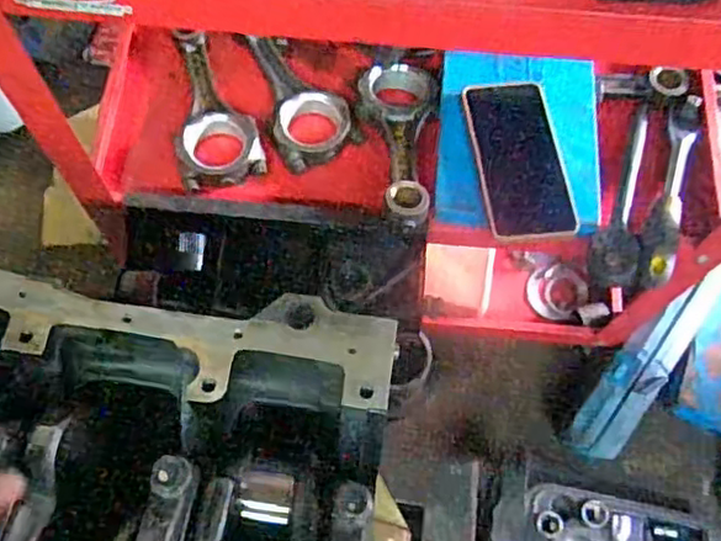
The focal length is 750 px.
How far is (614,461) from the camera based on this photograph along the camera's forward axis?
100.0 centimetres

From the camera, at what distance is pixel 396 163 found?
2.477ft

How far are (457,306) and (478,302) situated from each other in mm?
28

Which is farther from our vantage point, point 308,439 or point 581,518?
point 581,518

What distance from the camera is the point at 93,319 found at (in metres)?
0.434

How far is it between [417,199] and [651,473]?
0.565m

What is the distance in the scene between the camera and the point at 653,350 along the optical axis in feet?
3.311

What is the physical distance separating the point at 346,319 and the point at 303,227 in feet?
1.089

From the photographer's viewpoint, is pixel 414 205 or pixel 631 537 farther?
pixel 631 537

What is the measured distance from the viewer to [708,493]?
1.017 m

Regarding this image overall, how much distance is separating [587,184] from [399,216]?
0.581 ft

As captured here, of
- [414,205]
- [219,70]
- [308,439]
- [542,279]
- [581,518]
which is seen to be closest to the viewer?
[308,439]

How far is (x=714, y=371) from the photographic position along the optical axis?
1061mm

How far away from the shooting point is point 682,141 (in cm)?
78.4

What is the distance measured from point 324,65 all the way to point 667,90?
0.369m

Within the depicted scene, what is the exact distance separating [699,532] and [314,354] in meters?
0.758

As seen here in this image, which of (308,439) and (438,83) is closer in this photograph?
(308,439)

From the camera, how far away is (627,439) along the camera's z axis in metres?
1.004

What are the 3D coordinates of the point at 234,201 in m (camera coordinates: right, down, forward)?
(-0.131, -0.072, 0.763)

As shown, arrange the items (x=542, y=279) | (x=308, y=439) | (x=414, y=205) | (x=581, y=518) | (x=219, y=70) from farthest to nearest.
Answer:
(x=542, y=279) → (x=581, y=518) → (x=219, y=70) → (x=414, y=205) → (x=308, y=439)

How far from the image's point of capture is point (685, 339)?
103.5 cm

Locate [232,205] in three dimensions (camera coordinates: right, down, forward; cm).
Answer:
(-13.3, -6.8, 76.2)

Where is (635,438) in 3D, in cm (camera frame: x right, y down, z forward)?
(36.4, 22.2, 101.5)
